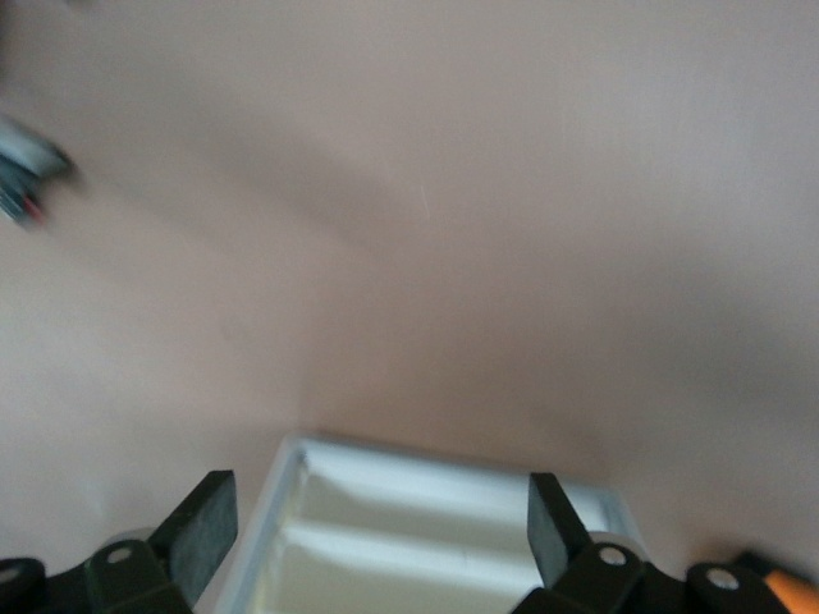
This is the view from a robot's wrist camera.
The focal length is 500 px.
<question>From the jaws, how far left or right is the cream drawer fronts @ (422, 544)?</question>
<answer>1.7 cm to the right</answer>
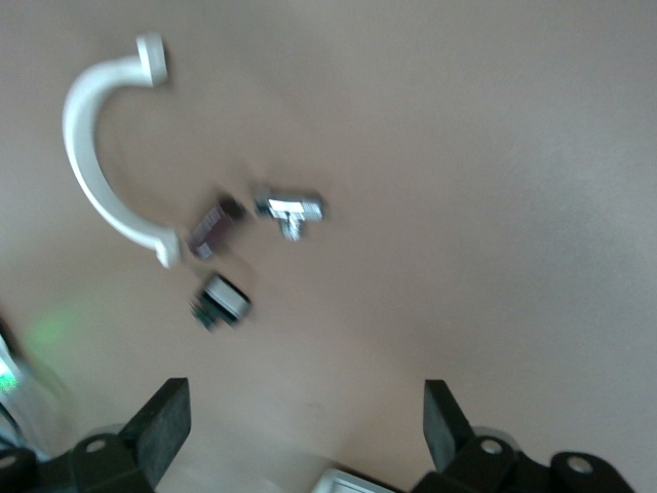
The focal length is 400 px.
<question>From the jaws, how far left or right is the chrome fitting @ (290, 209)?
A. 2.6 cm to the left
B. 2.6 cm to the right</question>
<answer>A</answer>
